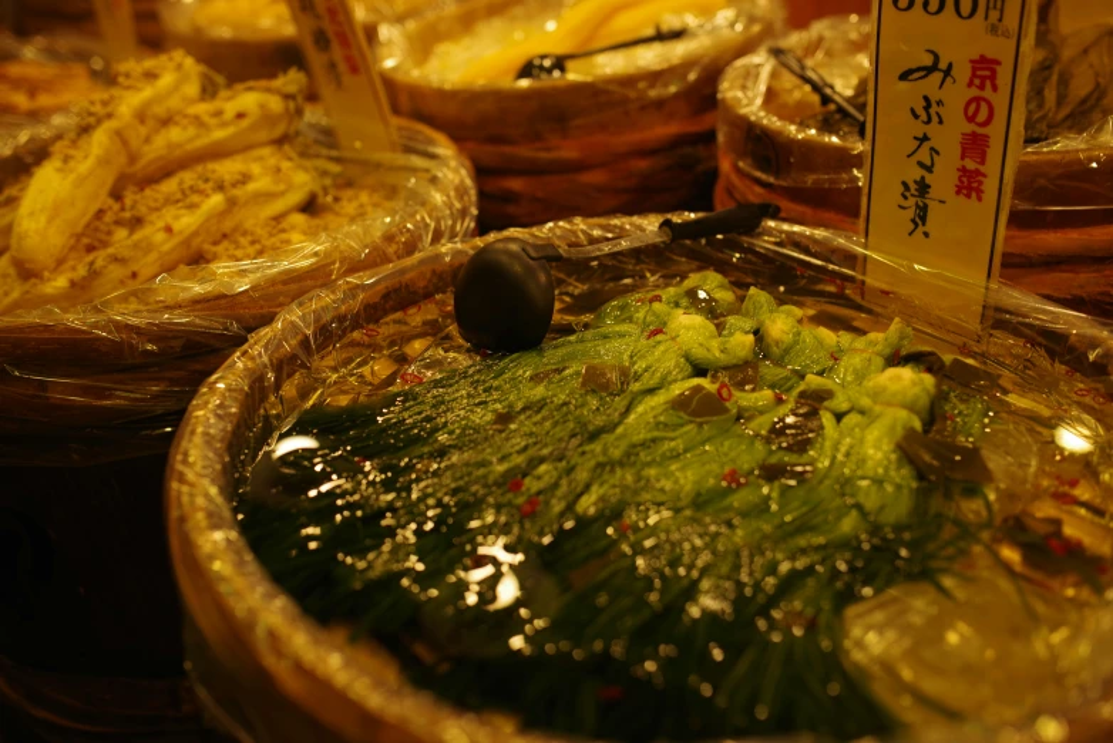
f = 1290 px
Comparing point (585,429) with the yellow food in basket seen at (97,160), the nearer to the camera is point (585,429).
Checking point (624,464) against the black tongs seen at (528,286), the one with less depth is point (624,464).
The yellow food in basket seen at (97,160) and the black tongs seen at (528,286) are 42 centimeters apart.
The scene depth at point (913,191) is 81 centimeters.
The camera is separated from point (1018,370) by 80 centimeters.
